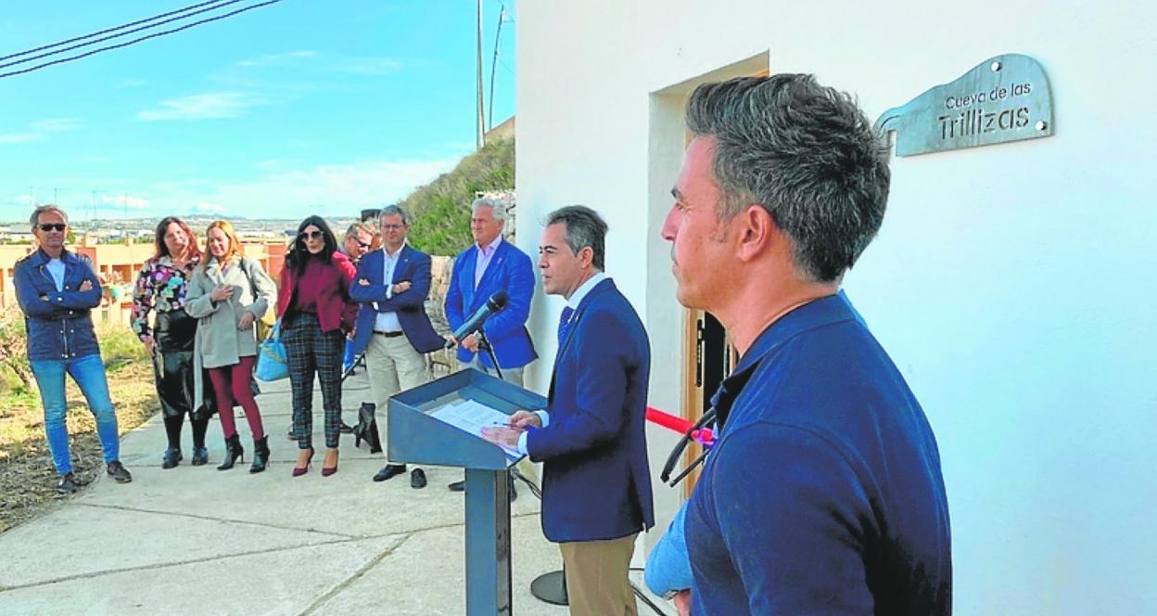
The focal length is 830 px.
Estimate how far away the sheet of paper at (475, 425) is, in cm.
254.9
